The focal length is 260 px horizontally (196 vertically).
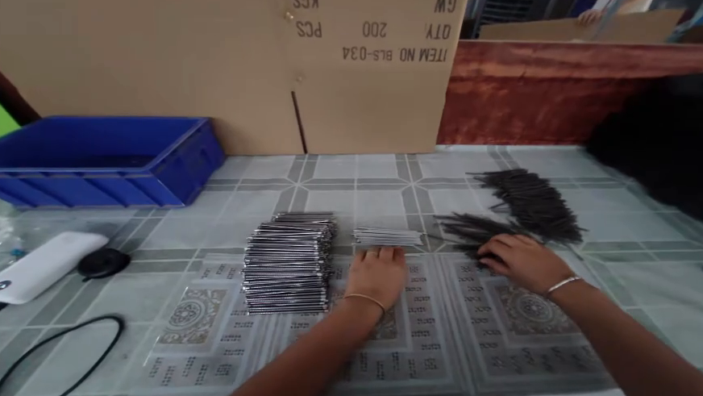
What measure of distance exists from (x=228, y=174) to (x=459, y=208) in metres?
0.548

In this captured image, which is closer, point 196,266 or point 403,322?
point 403,322

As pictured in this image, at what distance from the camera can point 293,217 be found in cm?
51.0

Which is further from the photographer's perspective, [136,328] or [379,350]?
[136,328]

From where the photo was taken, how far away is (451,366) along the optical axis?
0.270 meters

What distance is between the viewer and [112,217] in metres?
0.550

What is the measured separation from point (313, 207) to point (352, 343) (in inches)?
13.79

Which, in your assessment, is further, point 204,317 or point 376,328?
point 204,317

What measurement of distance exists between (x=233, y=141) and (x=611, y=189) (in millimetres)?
956

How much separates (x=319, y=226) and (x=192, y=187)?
326 millimetres

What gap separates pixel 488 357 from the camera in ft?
0.902

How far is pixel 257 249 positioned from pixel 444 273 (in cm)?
29.8

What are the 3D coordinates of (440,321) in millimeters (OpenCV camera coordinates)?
(125, 230, 320)

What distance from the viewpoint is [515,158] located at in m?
0.704

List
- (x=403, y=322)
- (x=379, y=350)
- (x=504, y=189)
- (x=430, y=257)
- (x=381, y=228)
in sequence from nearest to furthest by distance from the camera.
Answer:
(x=379, y=350)
(x=403, y=322)
(x=430, y=257)
(x=381, y=228)
(x=504, y=189)

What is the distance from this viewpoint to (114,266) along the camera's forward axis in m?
0.435

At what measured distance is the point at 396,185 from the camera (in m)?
0.601

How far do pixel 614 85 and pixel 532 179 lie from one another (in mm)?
375

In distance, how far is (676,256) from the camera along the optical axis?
0.393 m

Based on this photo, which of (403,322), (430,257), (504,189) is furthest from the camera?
(504,189)

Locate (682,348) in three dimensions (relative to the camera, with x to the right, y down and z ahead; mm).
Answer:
(450, 269, 268)

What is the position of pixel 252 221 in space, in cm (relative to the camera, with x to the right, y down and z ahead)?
(-19.1, 6.5, 51.9)

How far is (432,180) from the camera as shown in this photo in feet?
2.007
